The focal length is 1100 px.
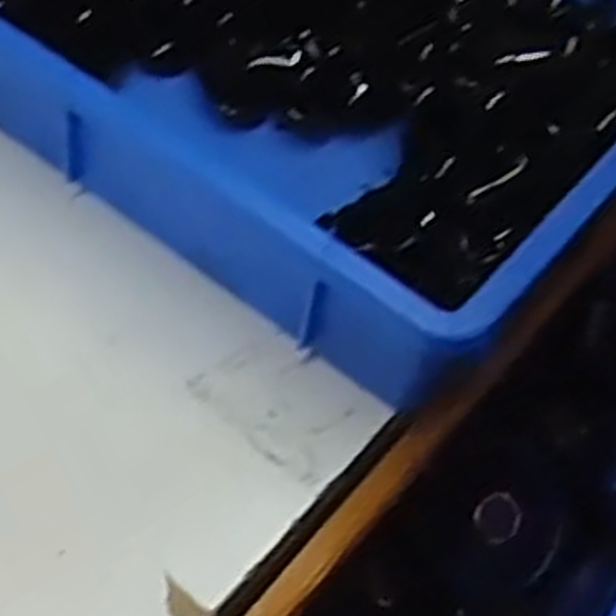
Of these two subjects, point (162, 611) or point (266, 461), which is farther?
point (266, 461)

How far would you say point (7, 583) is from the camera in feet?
1.384

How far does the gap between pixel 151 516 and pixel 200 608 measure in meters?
0.044

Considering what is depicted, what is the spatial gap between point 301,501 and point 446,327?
3.81 inches

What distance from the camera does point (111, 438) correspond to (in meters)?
0.467

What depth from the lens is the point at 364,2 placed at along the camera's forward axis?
2.018 feet

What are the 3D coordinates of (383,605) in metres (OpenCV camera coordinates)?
(0.042, 0.167, 0.637)

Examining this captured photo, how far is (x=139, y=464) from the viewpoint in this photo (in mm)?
461

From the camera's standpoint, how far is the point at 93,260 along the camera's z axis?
0.525m

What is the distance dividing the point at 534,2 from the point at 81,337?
303 mm

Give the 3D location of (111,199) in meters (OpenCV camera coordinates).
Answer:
(-0.099, -0.055, 0.546)

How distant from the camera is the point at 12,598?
41.8cm

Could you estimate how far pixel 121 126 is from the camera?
49.0 cm

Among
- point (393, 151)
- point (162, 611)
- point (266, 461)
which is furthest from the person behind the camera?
point (393, 151)

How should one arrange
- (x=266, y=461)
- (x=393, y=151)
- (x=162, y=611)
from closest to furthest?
1. (x=162, y=611)
2. (x=266, y=461)
3. (x=393, y=151)

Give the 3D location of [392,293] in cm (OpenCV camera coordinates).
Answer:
(3.3, -0.6, 43.8)

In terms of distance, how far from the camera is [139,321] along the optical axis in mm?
507

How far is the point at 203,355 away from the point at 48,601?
13.1 centimetres

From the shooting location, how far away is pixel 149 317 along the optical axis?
1.672 feet

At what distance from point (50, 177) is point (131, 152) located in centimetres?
7.6

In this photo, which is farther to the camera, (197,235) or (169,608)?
(197,235)

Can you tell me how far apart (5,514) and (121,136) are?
0.175 m

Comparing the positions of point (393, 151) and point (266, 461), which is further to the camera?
point (393, 151)
